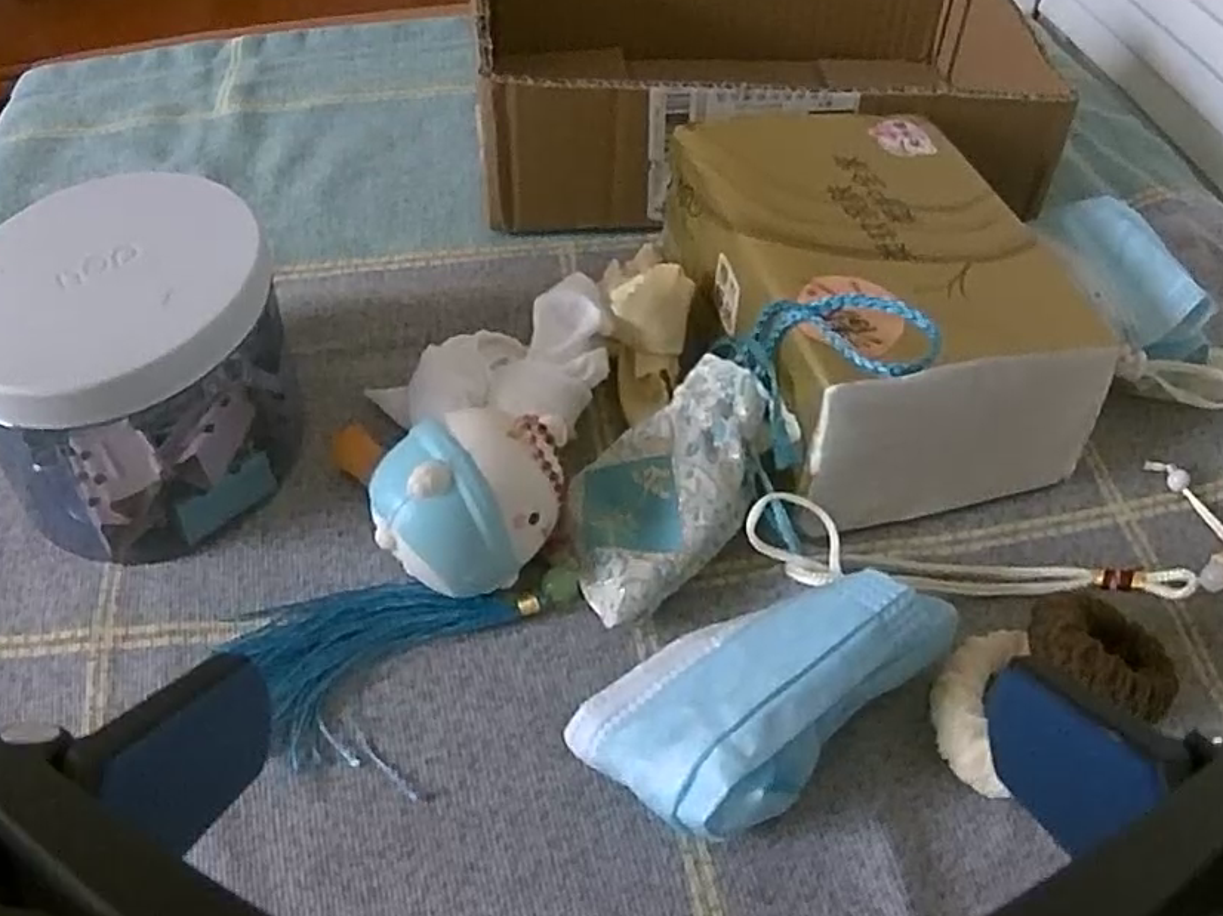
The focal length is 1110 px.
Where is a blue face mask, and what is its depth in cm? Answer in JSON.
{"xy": [721, 721], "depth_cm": 23.2}
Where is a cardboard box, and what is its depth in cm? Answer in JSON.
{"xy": [615, 40], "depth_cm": 48.7}
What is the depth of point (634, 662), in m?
0.28
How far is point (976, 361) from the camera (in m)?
0.28
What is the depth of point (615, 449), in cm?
31.0
